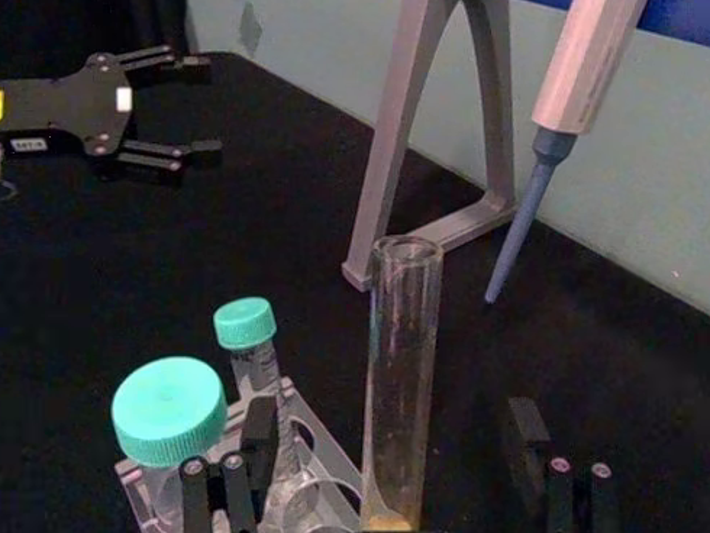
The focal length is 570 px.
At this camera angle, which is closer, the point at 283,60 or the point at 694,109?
the point at 694,109

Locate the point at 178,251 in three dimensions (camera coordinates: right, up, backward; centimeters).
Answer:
(-13.7, 1.2, -44.8)

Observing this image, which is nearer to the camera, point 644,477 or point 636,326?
point 644,477

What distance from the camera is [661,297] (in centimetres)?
39.6

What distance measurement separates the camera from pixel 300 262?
0.436 meters

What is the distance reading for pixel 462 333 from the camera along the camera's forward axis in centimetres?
37.6

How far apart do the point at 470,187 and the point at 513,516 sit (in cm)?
30.9

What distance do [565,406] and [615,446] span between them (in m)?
0.033

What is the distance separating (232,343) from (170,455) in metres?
0.046

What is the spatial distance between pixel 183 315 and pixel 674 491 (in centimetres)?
30.6

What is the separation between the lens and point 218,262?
43.6 centimetres

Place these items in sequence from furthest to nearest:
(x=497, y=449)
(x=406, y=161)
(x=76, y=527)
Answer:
(x=406, y=161) > (x=497, y=449) > (x=76, y=527)

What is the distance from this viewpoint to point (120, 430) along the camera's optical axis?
0.572 ft

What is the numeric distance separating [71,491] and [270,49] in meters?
0.616

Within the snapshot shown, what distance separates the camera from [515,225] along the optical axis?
27.6 cm

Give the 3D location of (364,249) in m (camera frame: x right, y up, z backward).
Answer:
(0.007, 0.012, -0.397)

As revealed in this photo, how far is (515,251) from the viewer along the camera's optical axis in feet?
0.919

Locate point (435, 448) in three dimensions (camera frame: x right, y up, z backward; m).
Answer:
(0.043, -0.098, -0.312)

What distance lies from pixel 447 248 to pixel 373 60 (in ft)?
0.834

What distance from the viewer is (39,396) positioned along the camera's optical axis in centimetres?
33.7

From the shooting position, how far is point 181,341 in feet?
1.217

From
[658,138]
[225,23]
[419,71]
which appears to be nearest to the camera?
[419,71]

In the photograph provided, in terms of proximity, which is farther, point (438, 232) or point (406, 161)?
point (406, 161)
